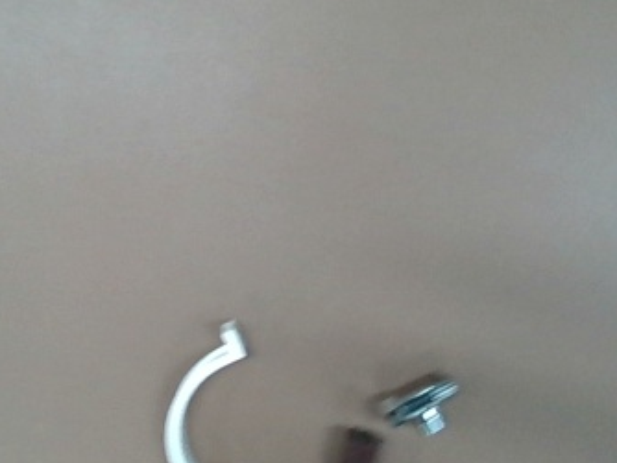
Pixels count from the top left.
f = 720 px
1. Between the white arc clip at pixel <176, 438> and the point at <510, 89>, what's the distance? (in meters) Roughly is fine. Reply in plain English.
Just about 0.39m.
2. Now find how far the point at <268, 34> is from the point at <61, 399>. (in meters) Roughly is fine. Reply in plain English.
Around 0.35m, point to point.
3. Depth of the point at <268, 34> from the viewer? (in meters) Roughly is fine. Reply in plain English.
Roughly 0.57m.
4. Report the point-to-point distance between the point at <588, 281> and the point at <89, 299>. (in meters) Roughly is fine. Reply in plain English.
Around 0.41m, point to point.
5. quick q: the point at <89, 299> under 0.4m from the cam? (yes/no)
No.
6. What's the depth of the point at <61, 399> in this frame? (in meters) Roughly is fine. Reply in plain English.
Looks like 0.60m.
7. The point at <407, 373> to the point at <551, 152>, how far? (in meters) Roughly is fine. Reply in plain English.
roughly 0.21m
8. Report the depth value at the point at <588, 281>. (in meters) Roughly is fine. Reply in plain English.
Roughly 0.60m.
